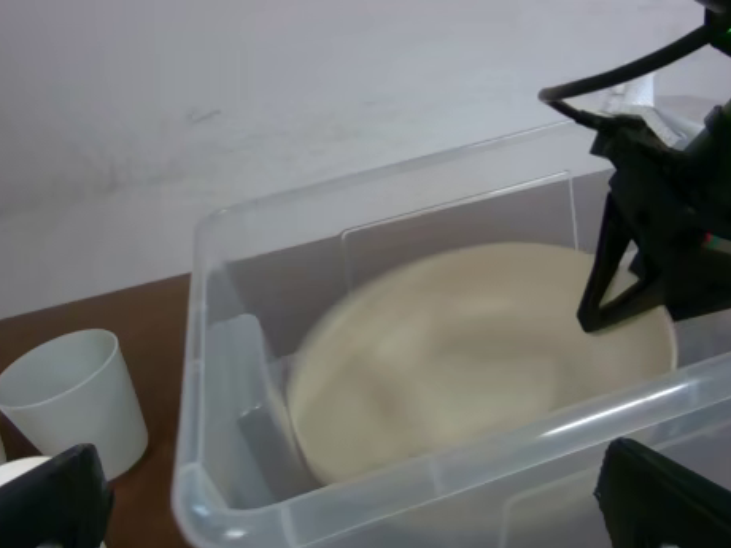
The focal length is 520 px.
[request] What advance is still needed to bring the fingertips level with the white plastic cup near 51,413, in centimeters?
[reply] Approx. 16.1 cm.
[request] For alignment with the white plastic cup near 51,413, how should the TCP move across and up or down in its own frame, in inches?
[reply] Left by 7.0 in and down by 4.8 in.
